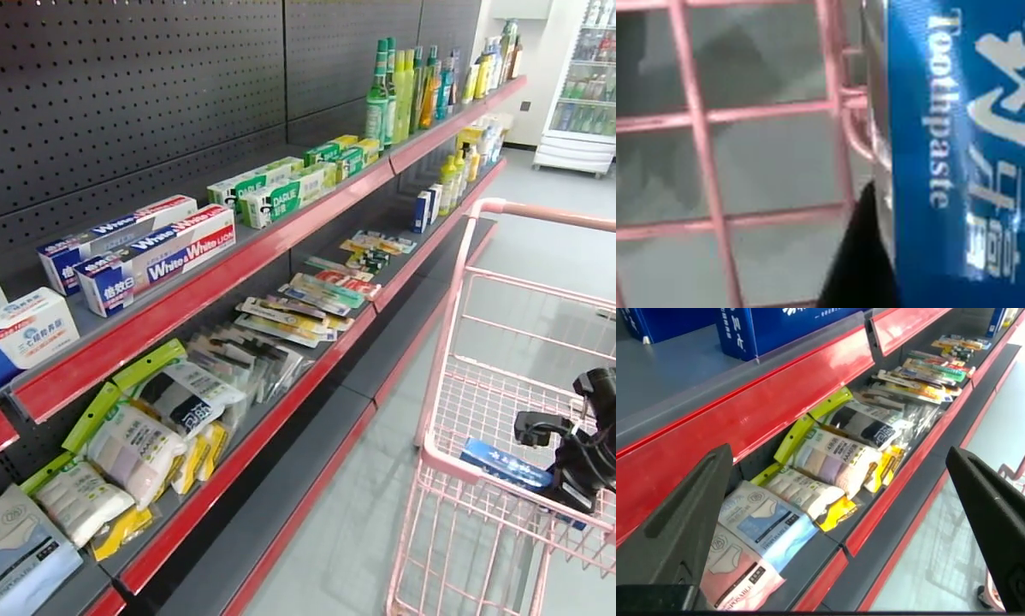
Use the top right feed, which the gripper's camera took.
Looking through the camera, the point at (724,40) is about 78.0cm away.
The image puts the point at (797,65) at a depth of 77.8cm.
The point at (733,69) has a depth from the camera of 79.3cm.
From the lens, the point at (662,78) is about 77.9cm away.
